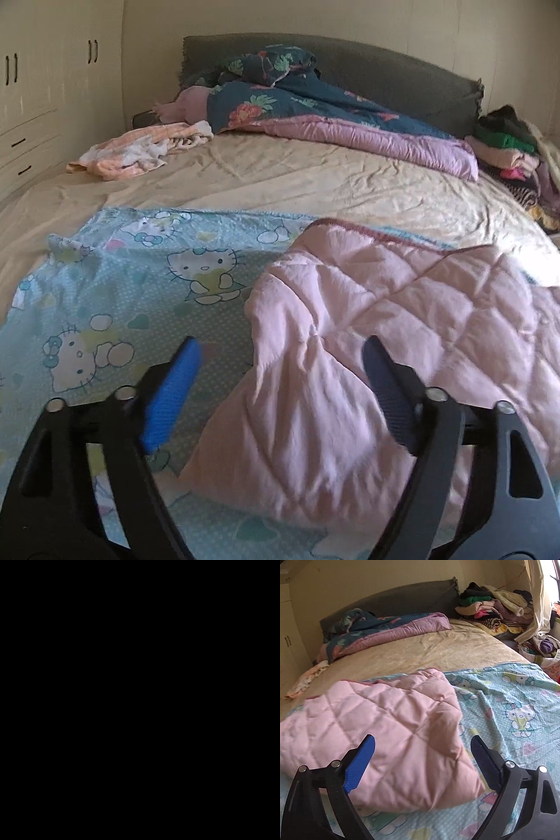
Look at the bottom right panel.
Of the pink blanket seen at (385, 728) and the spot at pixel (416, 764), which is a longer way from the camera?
The pink blanket seen at (385, 728)
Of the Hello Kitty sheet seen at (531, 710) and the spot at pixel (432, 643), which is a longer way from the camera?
The spot at pixel (432, 643)
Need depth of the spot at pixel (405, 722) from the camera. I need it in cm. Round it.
19 cm
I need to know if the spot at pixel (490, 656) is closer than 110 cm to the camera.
Yes
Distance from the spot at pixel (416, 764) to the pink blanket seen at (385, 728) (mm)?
69 mm
